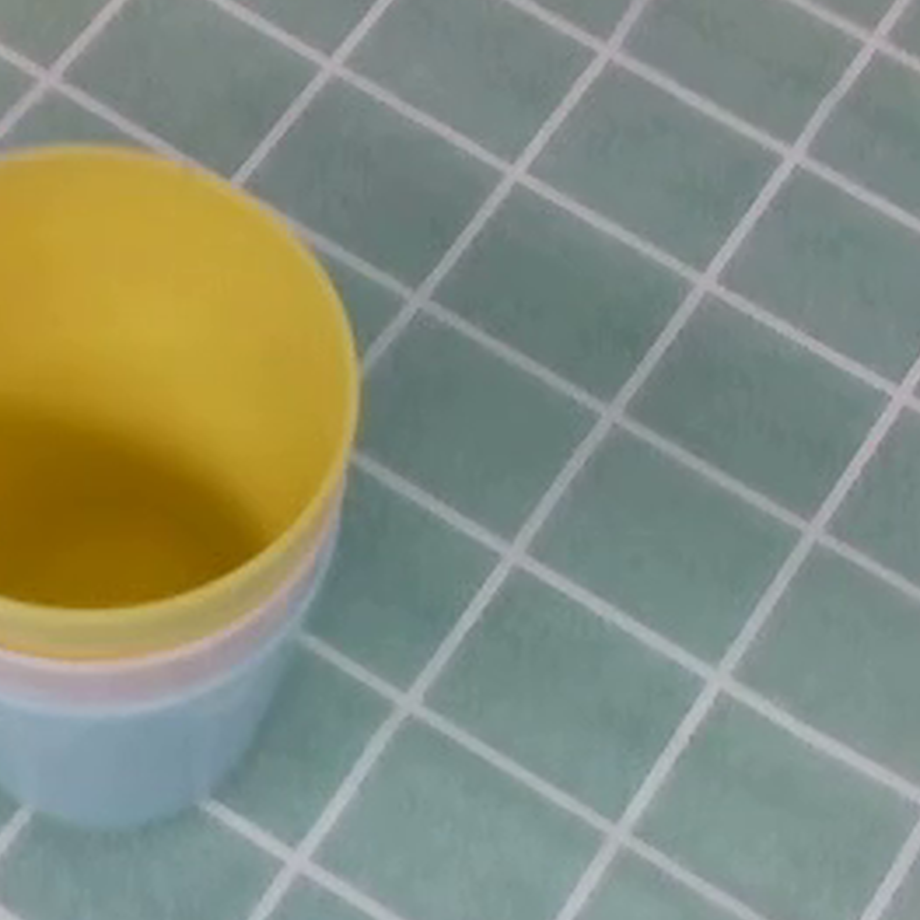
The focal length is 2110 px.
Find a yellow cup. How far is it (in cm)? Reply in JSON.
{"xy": [89, 365], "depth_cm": 35.5}
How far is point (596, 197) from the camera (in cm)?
45.7
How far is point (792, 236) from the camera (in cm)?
45.6
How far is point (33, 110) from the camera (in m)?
0.456
